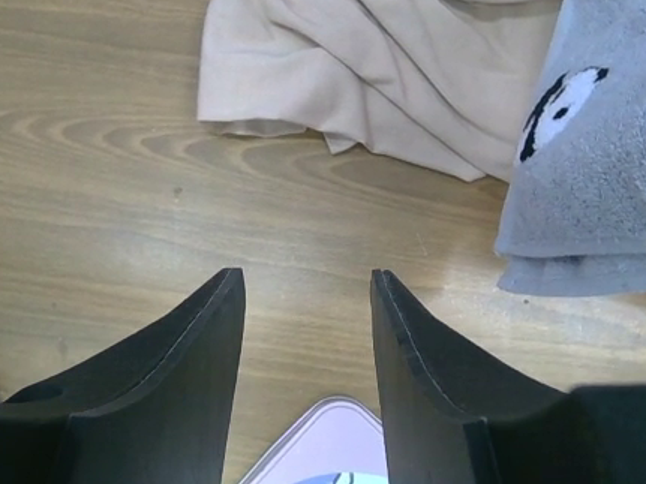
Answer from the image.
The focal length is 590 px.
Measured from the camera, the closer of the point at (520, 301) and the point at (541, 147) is the point at (541, 147).
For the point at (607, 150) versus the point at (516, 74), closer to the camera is the point at (607, 150).
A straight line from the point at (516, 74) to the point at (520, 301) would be 14.3cm long.
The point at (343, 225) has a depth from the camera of 36.6cm.
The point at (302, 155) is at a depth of 36.9cm.
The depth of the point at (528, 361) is 36.2cm.
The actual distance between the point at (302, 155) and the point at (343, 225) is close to 5.2cm.
